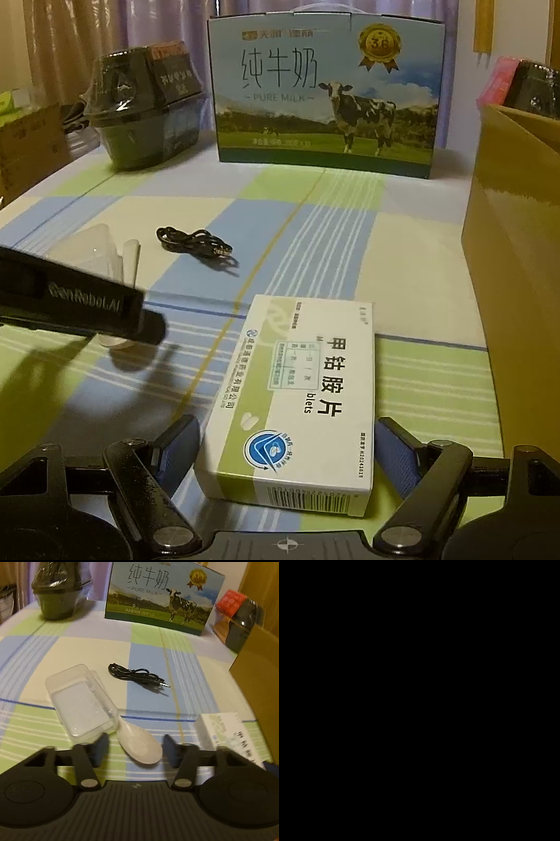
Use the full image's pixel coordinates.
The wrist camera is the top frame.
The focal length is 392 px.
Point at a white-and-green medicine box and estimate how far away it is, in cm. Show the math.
Location: (298, 398)
Endpoints: (216, 393), (375, 411)
Size in pixels = sqrt((375 - 216)^2 + (411 - 393)^2) = 160 px
True size: about 6.2 cm
Distance = focal length * true size / size in pixels = 392 * 6.2 / 160 = 15.2 cm
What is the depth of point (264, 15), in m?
0.331
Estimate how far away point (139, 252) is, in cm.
31.5
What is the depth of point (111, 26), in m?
1.052
